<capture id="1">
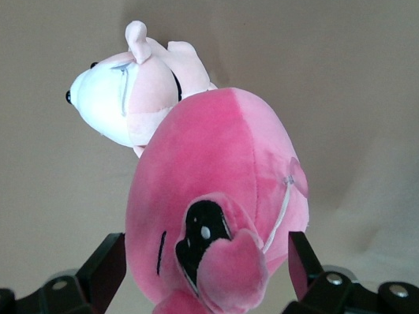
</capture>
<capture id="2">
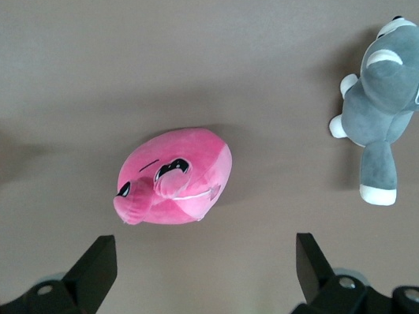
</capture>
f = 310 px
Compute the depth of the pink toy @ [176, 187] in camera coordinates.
Its depth is about 0.365 meters.
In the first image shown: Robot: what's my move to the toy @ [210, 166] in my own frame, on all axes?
Looks like 0.003 meters to the right, 0.041 meters up and 0.006 meters back.
